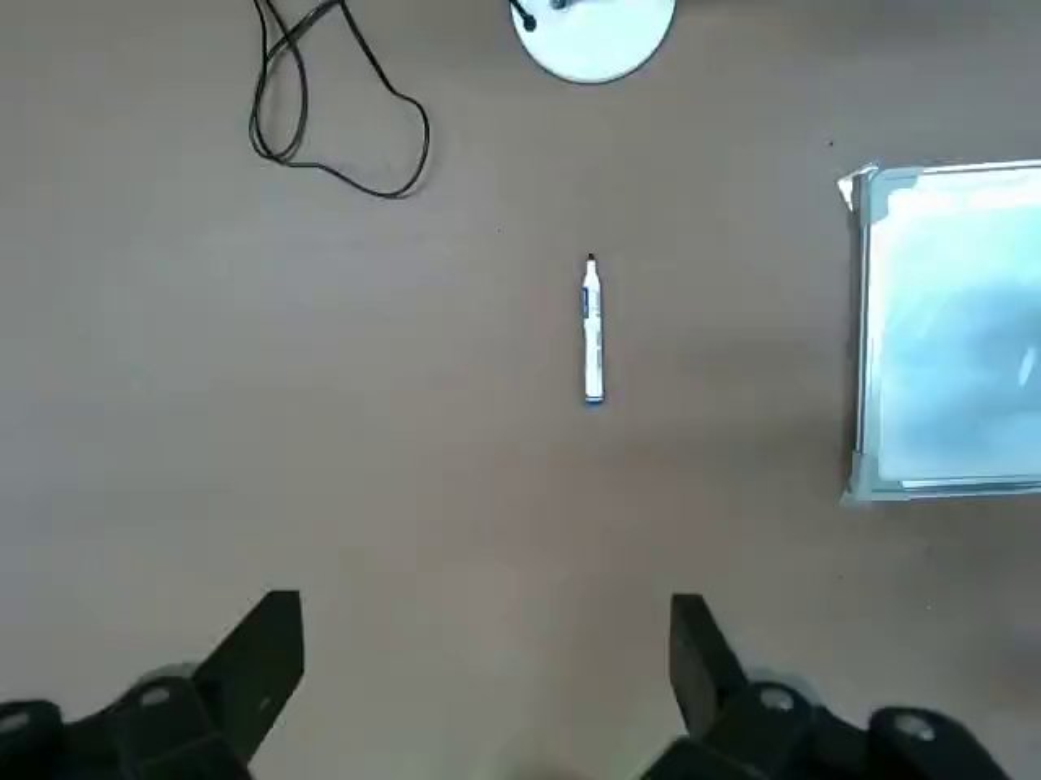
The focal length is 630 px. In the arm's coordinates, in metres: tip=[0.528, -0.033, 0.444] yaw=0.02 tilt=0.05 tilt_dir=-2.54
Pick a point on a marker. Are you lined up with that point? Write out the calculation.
Marker: at (591, 283)
Where the gripper would land: (541, 381)
Error right in the image ≈ 0.045 m
Error up in the image ≈ 0.090 m
Image right, in the arm's axes = (cos(yaw), sin(yaw)) = (cos(0.02), sin(0.02)) = (1.000, 0.020)
Image up, in the arm's axes = (-sin(yaw), cos(yaw)) = (-0.020, 1.000)
Move = error right * image right + error up * image up = 0.045 * (1.000, 0.020) + 0.090 * (-0.020, 1.000) = (0.043, 0.091) m
New position = tip + move = (0.528, -0.033) + (0.043, 0.091) = (0.571, 0.058) m
Distance to move = sqrt(0.043^2 + 0.091^2) = 0.101 m
Lined up (within 0.02 m)? 0.101 >= 0.02, so no
